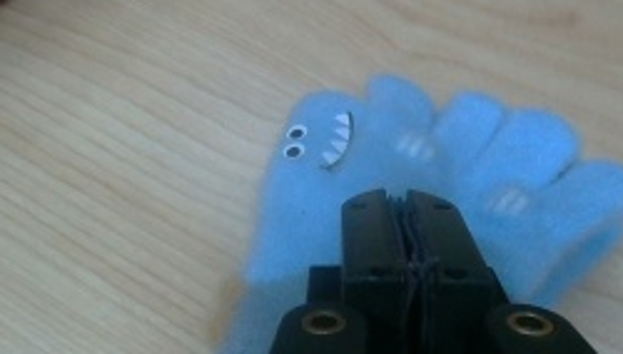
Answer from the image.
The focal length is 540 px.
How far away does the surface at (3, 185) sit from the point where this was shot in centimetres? 19 centimeters
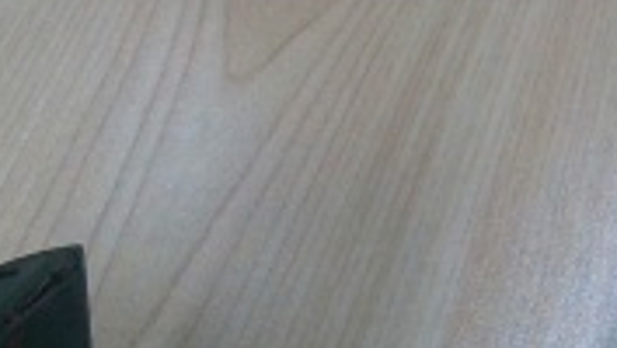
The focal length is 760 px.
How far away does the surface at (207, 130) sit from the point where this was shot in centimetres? 13 centimeters
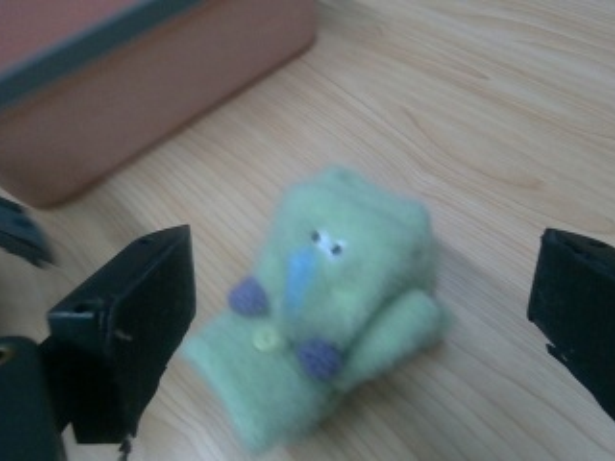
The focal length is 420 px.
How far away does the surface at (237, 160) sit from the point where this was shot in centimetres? 27 centimeters
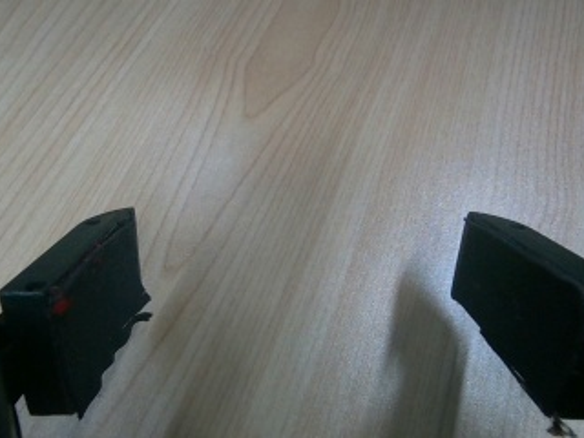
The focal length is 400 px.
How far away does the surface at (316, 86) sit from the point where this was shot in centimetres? 14 centimeters
